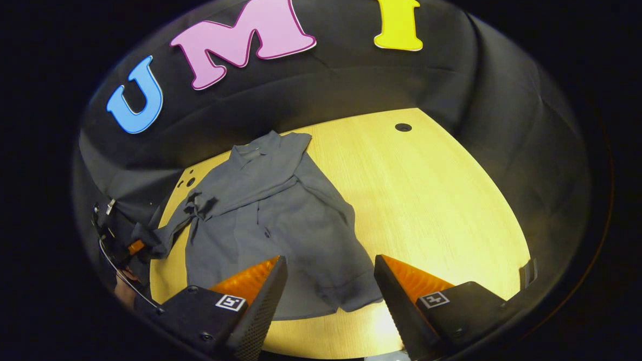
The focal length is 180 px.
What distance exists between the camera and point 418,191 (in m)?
0.310

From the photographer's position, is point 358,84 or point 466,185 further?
point 358,84

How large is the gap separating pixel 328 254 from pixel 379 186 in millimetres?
184

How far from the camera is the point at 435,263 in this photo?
0.202 meters

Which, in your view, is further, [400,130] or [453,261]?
[400,130]

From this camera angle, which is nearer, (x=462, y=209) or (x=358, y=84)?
(x=462, y=209)

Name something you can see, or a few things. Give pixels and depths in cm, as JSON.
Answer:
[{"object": "grey shirt", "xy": [273, 219], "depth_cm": 34.6}, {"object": "wooden table", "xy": [428, 203], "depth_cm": 28.5}]

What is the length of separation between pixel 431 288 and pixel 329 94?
0.571 m

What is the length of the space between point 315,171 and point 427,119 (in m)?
0.453

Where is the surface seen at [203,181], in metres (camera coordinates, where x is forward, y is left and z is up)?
(0.552, 0.446, -0.002)

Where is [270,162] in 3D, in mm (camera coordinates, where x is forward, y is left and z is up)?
(508, 152, 61)

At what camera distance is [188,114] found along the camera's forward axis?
1.368 feet

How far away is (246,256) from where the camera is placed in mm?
299

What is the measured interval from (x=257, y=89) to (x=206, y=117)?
0.210 m

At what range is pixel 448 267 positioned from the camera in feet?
0.618

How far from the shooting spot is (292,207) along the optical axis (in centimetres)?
35.8

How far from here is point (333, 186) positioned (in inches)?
14.93

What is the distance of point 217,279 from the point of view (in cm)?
27.6
